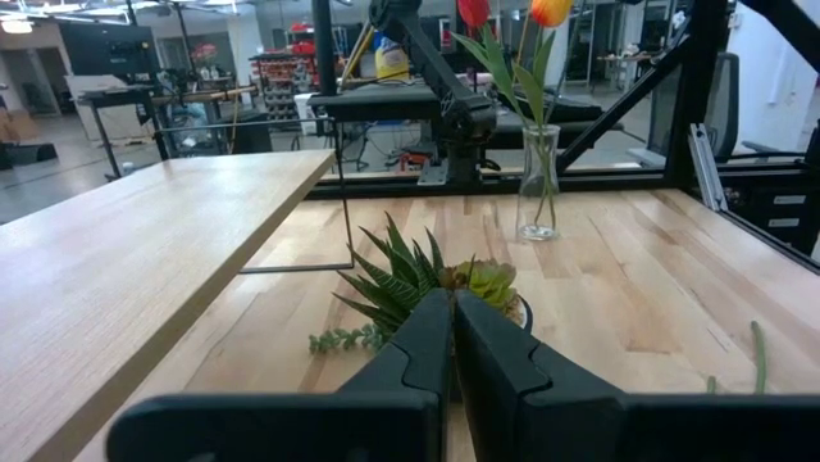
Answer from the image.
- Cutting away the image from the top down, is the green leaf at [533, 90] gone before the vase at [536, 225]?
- Yes
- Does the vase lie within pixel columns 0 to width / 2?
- No
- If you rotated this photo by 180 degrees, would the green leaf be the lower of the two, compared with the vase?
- Yes
